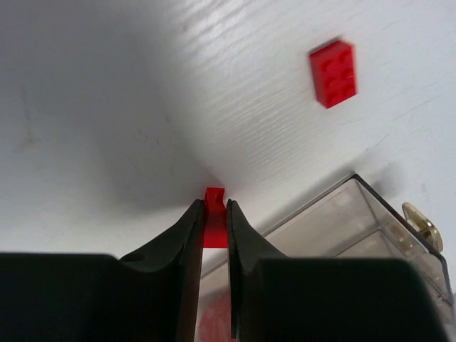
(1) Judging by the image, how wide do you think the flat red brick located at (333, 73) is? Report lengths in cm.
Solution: 1.8 cm
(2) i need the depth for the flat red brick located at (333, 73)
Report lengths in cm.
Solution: 11.8 cm
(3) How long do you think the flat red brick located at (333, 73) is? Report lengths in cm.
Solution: 2.6 cm
